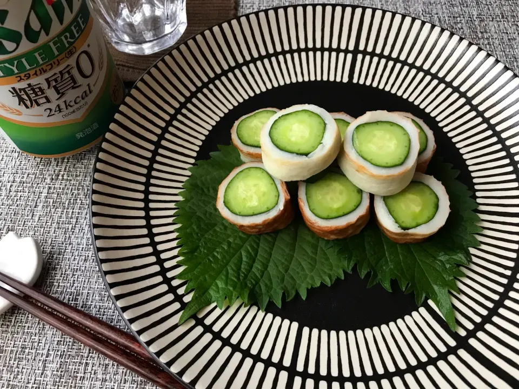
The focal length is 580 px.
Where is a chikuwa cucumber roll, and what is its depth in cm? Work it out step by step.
Position in the image: (379, 152)
Edge pixels: (371, 192), (389, 113)
Apparent span = √((389 - 371)² + (192 - 113)²) = 81 px
Actual span ≈ 3.1 cm
Distance = focal length · actual span / apparent span = 580 · 3.1 / 81 = 22.2 cm
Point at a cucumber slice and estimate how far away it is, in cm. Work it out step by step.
Position in the image: (298, 132)
Edge pixels: (270, 136), (325, 127)
Apparent span = √((325 - 270)² + (136 - 127)²) = 56 px
Actual span ≈ 2.1 cm
Distance = focal length · actual span / apparent span = 580 · 2.1 / 56 = 21.8 cm
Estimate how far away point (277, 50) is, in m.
0.279
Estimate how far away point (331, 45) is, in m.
0.278
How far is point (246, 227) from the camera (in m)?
0.234
